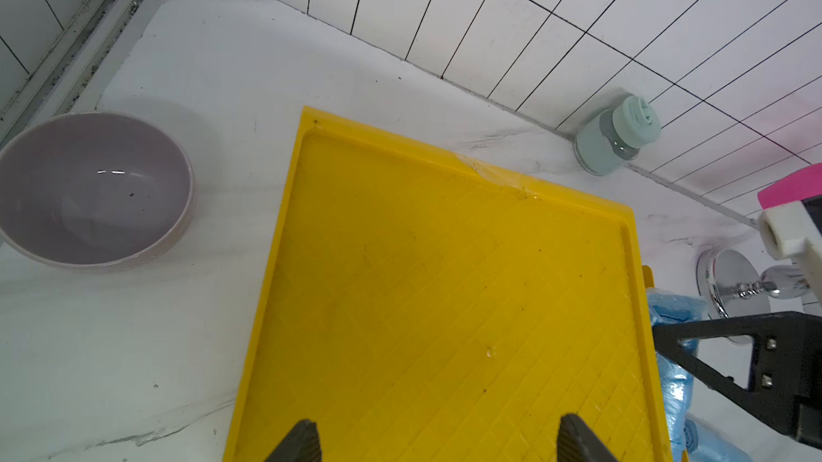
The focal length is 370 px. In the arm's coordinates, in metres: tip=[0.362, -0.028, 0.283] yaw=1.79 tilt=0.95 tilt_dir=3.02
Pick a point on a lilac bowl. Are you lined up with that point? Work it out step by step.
Lilac bowl: at (88, 190)
Where the gripper would land if lowered straight down: (375, 417)
Offset right in the image ≈ -0.188 m
Offset up in the image ≈ 0.149 m
Image right, in the arm's axes = (cos(yaw), sin(yaw)) = (cos(1.79), sin(1.79)) = (-0.217, 0.976)
Image up, in the arm's axes = (-sin(yaw), cos(yaw)) = (-0.976, -0.217)
Move = offset right × image right + offset up × image up = -0.188 × (-0.217, 0.976) + 0.149 × (-0.976, -0.217) = (-0.105, -0.216) m
Target = tip + move = (0.362, -0.028) + (-0.105, -0.216) = (0.257, -0.244) m
Distance to move = √((-0.105)² + (-0.216)²) = 0.240 m
Lined up (within 0.02 m)? 0.240 ≥ 0.02, so no
